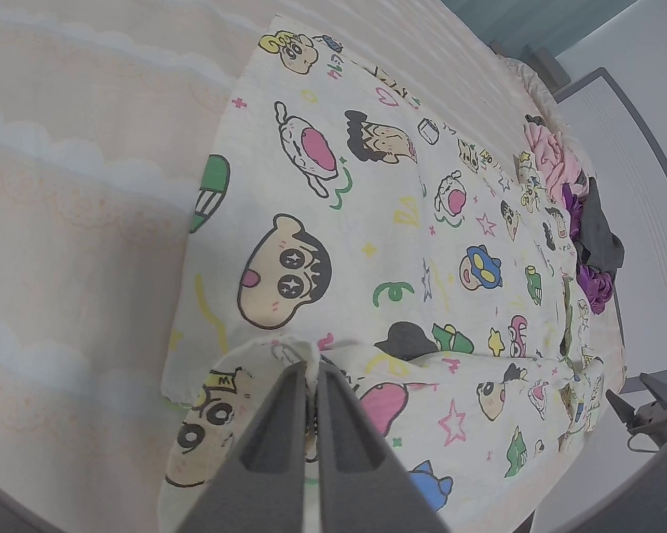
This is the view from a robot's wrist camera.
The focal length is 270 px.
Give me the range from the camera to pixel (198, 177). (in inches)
4.1 in

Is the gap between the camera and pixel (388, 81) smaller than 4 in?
No

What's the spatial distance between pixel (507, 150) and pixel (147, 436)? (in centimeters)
52.7 cm

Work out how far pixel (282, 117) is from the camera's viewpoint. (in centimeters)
13.6 cm

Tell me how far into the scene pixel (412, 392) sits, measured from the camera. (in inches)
4.5 in

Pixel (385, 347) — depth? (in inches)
4.9 in

